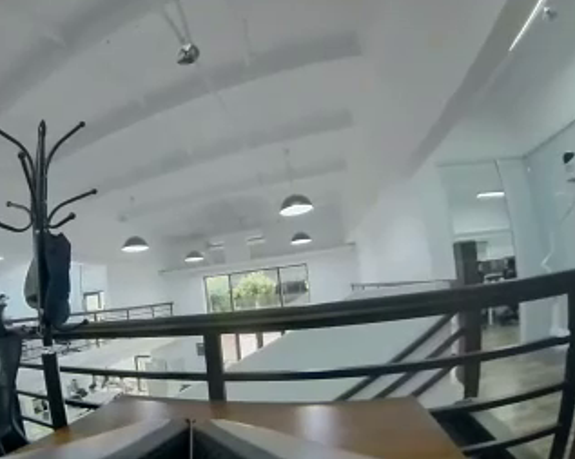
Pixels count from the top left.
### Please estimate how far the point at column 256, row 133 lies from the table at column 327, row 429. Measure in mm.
Roughly 4478mm

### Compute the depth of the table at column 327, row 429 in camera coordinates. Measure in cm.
Roughly 58.8cm

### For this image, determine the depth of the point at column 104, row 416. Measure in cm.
Roughly 58.2cm

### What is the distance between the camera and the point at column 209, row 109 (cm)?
Roughly 374.8cm

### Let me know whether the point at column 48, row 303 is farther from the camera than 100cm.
No

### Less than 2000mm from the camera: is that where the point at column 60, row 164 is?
No

